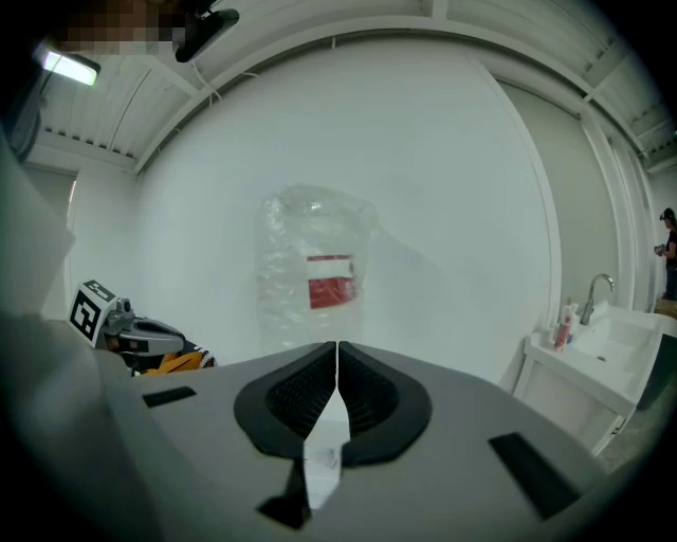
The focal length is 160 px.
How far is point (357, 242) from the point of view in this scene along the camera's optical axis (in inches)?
13.91

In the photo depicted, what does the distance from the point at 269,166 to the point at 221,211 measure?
354 mm

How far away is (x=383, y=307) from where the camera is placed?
1.706ft

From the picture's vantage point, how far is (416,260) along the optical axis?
19.67 inches

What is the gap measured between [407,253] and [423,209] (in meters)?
0.165

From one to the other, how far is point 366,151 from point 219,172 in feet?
2.771

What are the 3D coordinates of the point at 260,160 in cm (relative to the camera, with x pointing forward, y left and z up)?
(64.6, 38.9, 52.6)

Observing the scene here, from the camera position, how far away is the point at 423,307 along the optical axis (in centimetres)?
49.3

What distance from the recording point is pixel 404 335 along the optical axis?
0.504 metres

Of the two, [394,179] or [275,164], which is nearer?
[394,179]

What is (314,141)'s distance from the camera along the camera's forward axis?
0.580 m

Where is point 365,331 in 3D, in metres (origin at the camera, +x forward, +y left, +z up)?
(0.532, -0.087, -0.223)

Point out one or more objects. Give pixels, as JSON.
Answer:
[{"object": "bottle", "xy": [317, 274]}]

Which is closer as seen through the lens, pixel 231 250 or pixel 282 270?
pixel 282 270

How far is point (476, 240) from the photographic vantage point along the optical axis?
45.2 cm

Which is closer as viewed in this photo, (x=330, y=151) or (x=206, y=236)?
(x=330, y=151)

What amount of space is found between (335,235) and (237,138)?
1.005m

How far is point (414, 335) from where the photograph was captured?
49.7 cm
